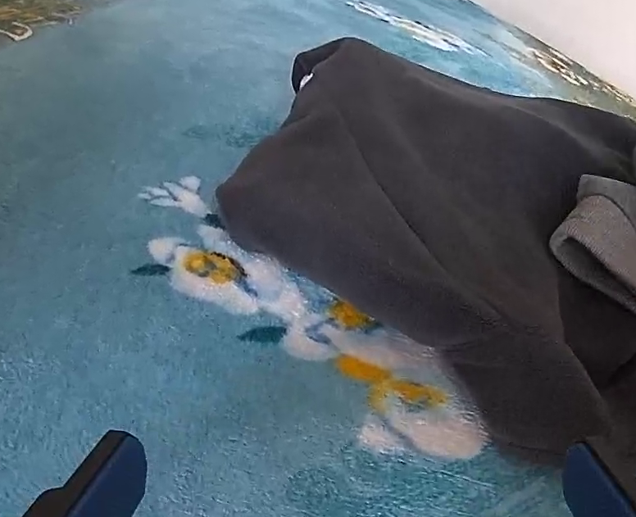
Estimate the camera's range to the point at (x=48, y=37). No need to be exact.
=> 313 millimetres
Camera-to-point at (x=298, y=470) range? No need to be exact.
=> 153 millimetres
Find the distance between the point at (x=513, y=450) and the camera. No need to be exact.
=> 175 millimetres
